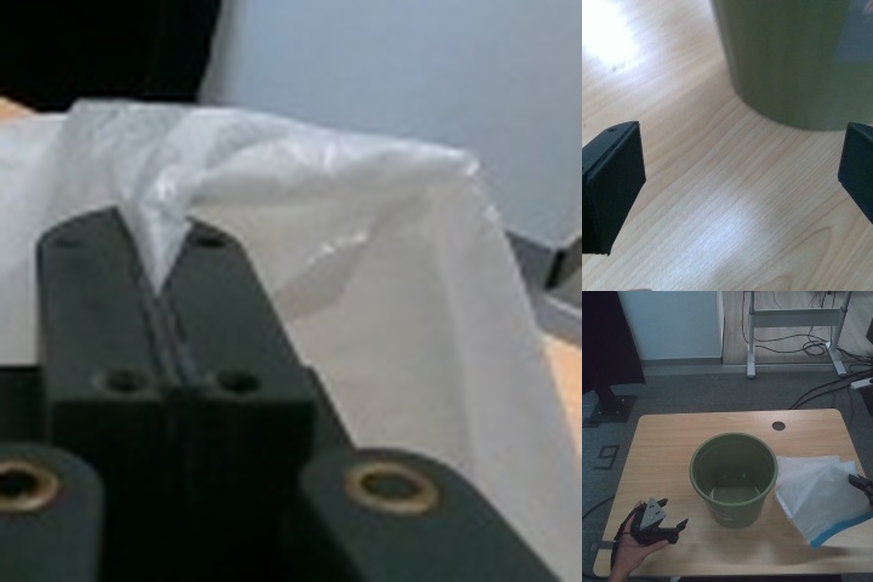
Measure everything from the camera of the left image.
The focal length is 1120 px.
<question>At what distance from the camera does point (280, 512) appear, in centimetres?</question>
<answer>8.2 cm</answer>
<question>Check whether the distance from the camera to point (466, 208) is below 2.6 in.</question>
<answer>No</answer>
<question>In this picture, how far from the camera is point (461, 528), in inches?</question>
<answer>2.8 in</answer>
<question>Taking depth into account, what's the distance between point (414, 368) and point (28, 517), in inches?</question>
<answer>3.6 in</answer>
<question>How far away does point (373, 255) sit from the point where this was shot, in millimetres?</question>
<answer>155 mm</answer>
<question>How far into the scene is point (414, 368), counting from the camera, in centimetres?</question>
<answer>15.3 cm</answer>
